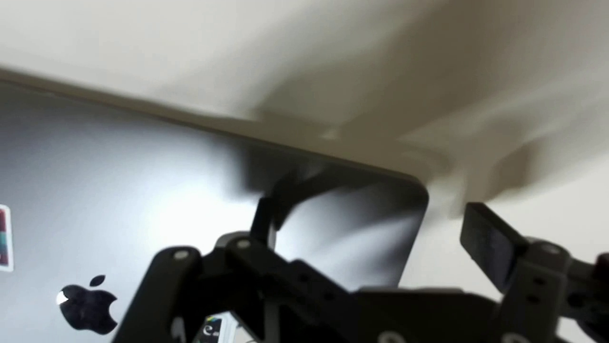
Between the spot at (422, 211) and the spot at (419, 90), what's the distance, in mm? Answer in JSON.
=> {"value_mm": 56}
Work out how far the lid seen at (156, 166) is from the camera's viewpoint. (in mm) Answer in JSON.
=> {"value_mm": 159}
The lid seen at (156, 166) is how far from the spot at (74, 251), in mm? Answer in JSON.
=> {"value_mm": 64}
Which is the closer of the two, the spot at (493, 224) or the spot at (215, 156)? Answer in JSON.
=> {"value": "spot at (493, 224)"}
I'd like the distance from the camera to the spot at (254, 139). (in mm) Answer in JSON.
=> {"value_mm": 156}
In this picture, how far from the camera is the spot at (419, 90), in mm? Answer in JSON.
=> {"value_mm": 148}
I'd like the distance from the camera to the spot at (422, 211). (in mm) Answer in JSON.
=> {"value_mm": 163}
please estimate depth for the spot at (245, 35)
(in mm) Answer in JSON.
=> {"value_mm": 143}
